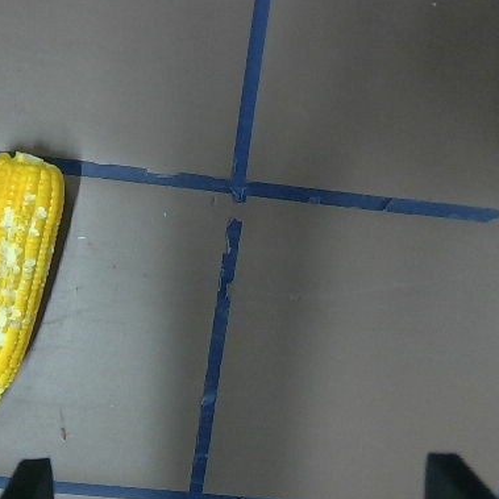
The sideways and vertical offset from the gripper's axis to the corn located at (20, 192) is 111 millimeters to the left and 69 millimeters up.
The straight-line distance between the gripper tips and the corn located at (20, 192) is 243 millimeters.
